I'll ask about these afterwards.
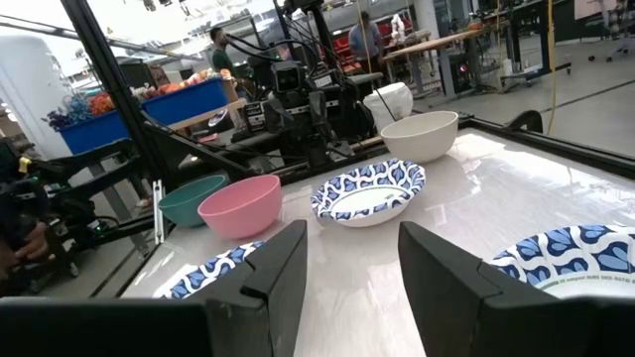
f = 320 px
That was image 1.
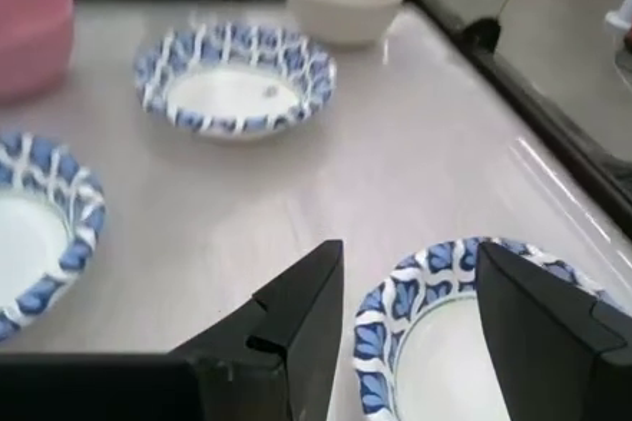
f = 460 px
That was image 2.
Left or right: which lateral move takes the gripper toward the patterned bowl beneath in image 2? right
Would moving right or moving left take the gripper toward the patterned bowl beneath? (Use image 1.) left
